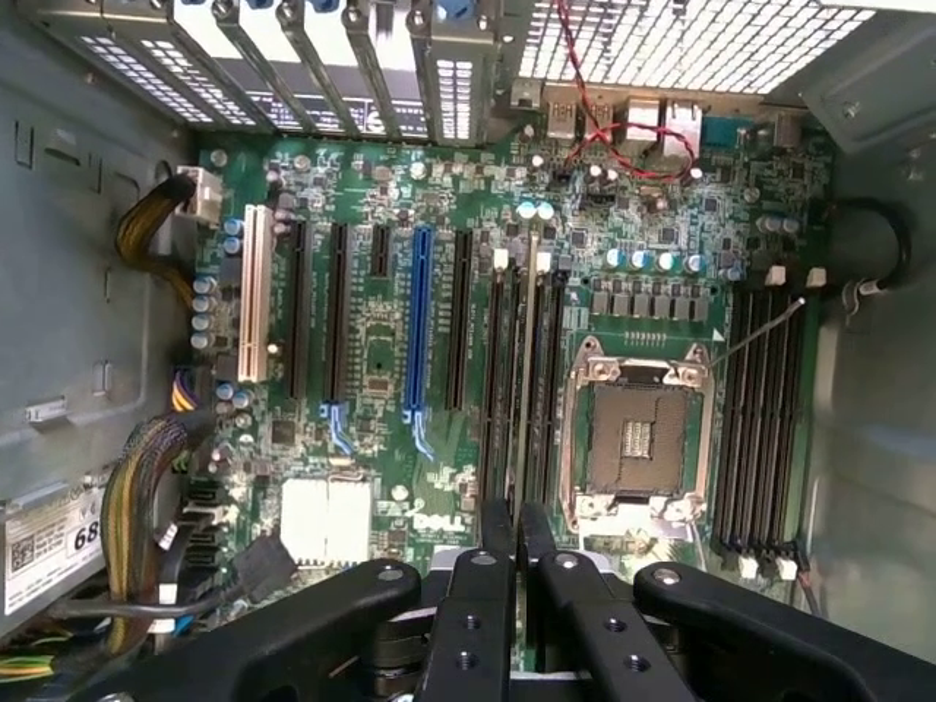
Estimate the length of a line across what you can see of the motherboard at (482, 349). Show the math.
True size ≈ 32.3 cm
Endpoints: (195, 349), (815, 349)
Apparent size = 815 - 195 = 620 px
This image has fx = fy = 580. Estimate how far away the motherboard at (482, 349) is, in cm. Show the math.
Distance = focal length · true size / apparent size = 580 · 32.3 / 620 = 30.2 cm
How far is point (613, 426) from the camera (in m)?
0.30
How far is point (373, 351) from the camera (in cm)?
29.8
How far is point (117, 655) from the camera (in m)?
0.23
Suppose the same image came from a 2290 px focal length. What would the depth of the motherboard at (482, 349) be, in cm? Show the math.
Distance = focal length · true size / apparent size = 2290 · 32.3 / 620 = 119.3 cm
